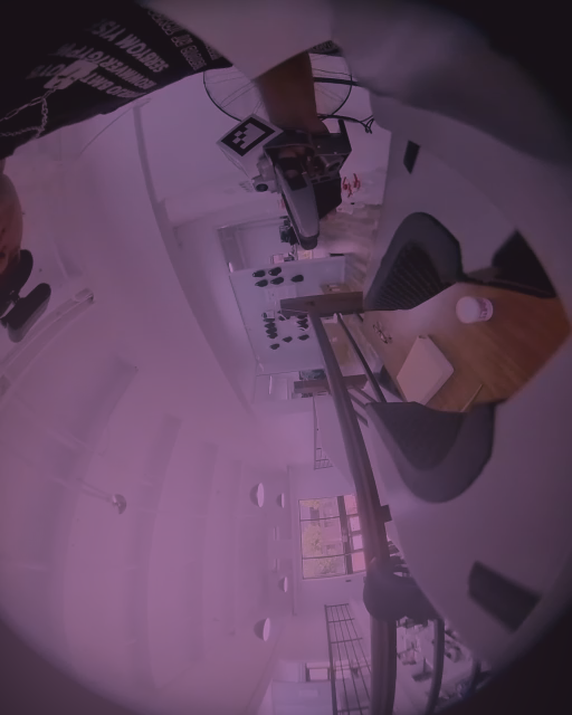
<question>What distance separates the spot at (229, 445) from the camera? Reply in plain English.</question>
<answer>The distance from the camera to the spot at (229, 445) is 3.82m.</answer>
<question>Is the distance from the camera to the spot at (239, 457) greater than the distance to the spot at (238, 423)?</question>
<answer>Yes.</answer>
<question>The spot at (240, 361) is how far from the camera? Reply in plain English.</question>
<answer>Along the camera's viewing axis, the spot at (240, 361) is 4.55m out.</answer>
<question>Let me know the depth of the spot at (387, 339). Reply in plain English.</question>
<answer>Relative to the camera, the spot at (387, 339) sits at a depth of 0.74m.</answer>
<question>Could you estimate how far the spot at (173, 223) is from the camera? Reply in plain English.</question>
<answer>In camera coordinates, the spot at (173, 223) has a depth of 2.04m.</answer>
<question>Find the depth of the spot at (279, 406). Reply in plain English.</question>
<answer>Looking through the camera, the spot at (279, 406) is about 3.56m away.</answer>
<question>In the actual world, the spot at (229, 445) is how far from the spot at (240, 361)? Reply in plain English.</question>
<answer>Measured in 3D, the distance from the spot at (229, 445) to the spot at (240, 361) is 2.20m.</answer>
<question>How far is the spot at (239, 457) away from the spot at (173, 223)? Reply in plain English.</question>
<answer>The real-world distance between the spot at (239, 457) and the spot at (173, 223) is approximately 5.71m.</answer>
